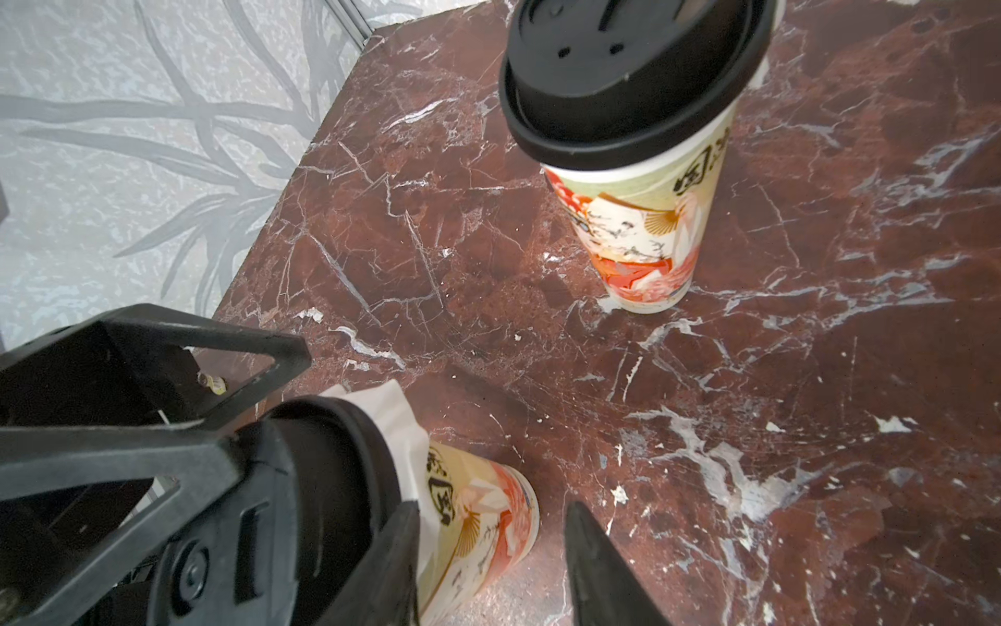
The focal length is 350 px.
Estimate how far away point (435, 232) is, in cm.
38.0
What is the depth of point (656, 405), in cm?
23.3
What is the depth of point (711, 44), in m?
0.098
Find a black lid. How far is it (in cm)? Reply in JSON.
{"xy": [620, 74], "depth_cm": 9.9}
